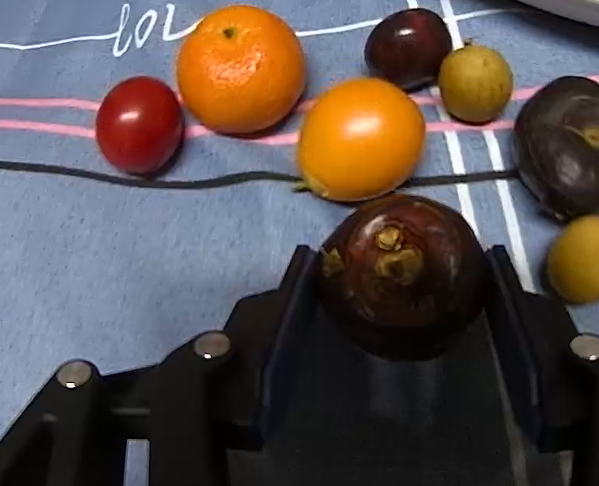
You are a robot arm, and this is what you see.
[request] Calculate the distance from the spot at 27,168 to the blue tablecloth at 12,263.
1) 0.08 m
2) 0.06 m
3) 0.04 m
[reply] 3
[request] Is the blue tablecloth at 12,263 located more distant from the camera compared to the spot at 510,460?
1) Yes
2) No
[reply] 1
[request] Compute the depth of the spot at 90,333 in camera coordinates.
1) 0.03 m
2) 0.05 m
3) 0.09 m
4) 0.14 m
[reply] 4
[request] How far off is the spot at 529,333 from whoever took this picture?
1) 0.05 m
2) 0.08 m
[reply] 2
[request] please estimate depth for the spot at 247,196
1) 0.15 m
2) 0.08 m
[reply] 1
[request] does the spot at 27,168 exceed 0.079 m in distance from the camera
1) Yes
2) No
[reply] 1
